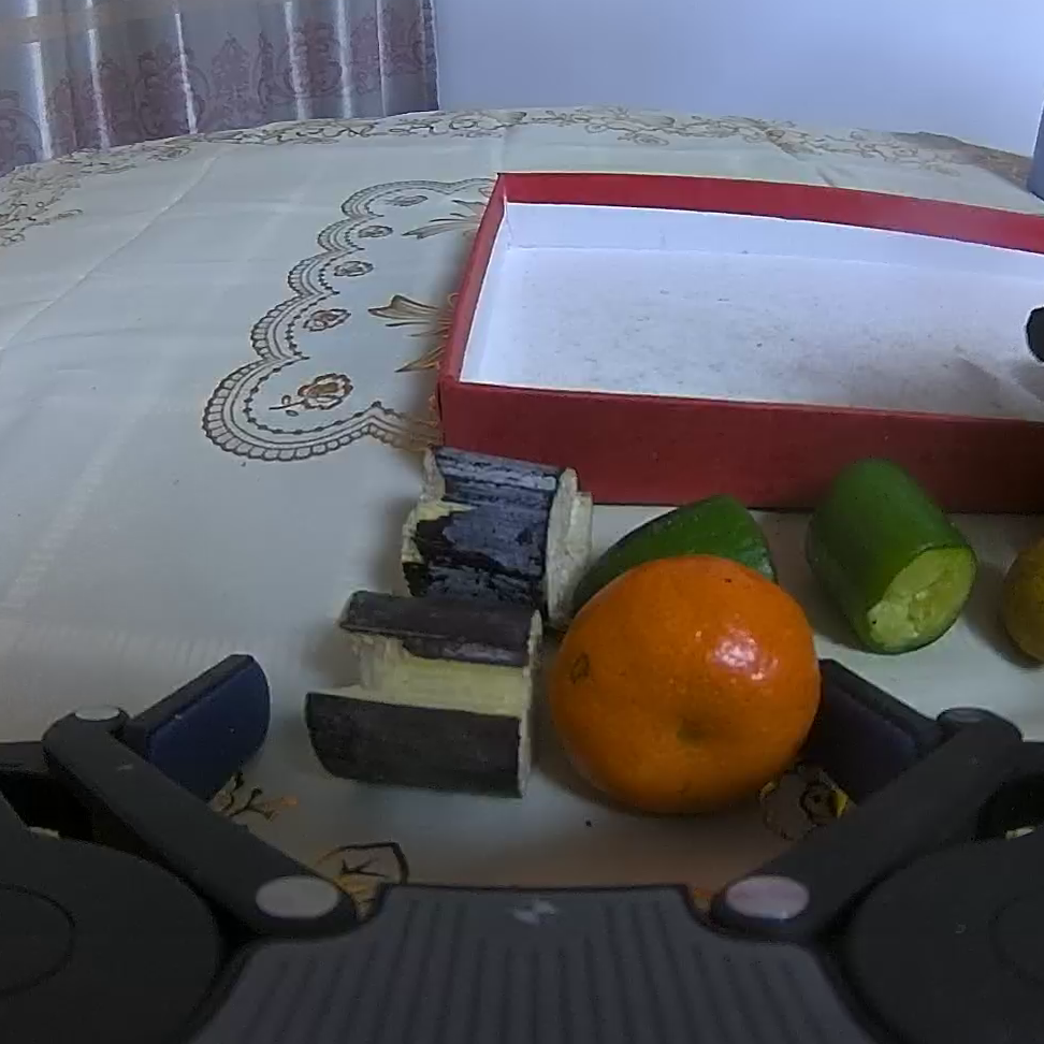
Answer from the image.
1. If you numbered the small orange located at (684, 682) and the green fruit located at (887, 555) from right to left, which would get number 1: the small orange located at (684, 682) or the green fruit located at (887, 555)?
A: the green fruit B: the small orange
A
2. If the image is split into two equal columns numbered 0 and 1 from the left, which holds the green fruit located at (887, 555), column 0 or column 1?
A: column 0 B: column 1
B
